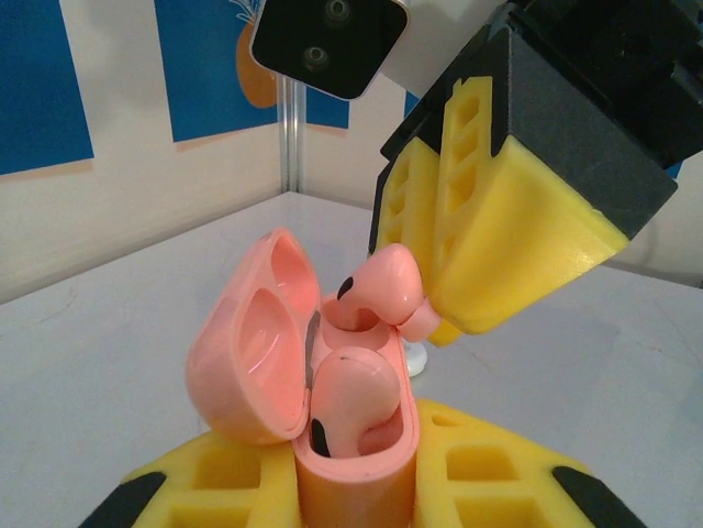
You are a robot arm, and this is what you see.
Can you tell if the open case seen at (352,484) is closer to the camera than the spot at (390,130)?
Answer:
Yes.
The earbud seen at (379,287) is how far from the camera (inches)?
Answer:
Approximately 4 in.
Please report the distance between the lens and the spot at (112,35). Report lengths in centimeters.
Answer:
54 cm or so.
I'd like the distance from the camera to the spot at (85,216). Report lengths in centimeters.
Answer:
56 cm from the camera.
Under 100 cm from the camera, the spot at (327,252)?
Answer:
Yes.
